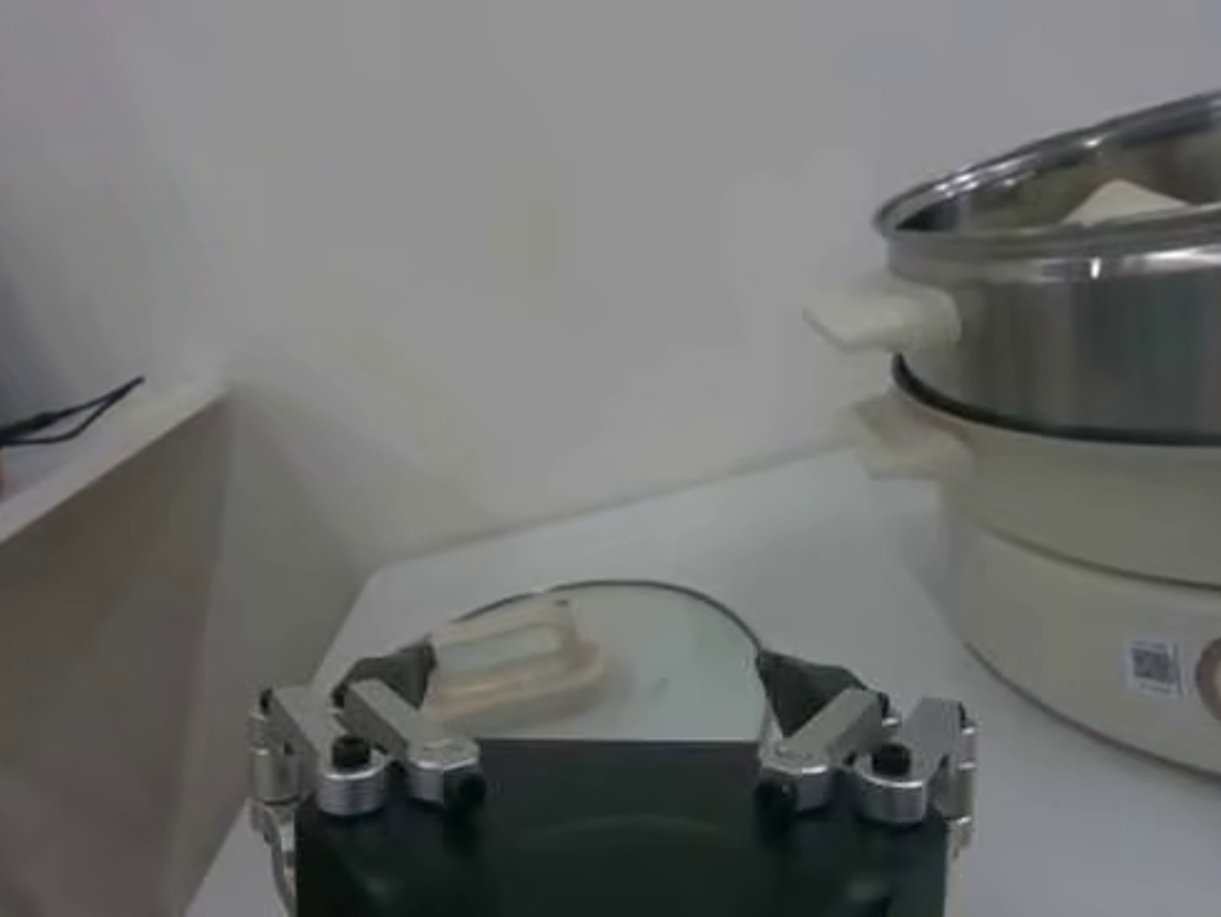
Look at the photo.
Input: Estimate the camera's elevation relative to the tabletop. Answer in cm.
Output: 28.6
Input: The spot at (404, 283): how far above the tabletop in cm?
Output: 22.4
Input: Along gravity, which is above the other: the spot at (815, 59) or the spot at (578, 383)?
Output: spot at (815, 59)
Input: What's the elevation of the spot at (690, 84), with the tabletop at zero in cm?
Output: 30.4
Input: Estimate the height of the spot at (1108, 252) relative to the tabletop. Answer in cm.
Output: 21.3
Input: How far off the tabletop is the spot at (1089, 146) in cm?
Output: 21.5
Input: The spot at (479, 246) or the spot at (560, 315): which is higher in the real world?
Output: spot at (479, 246)
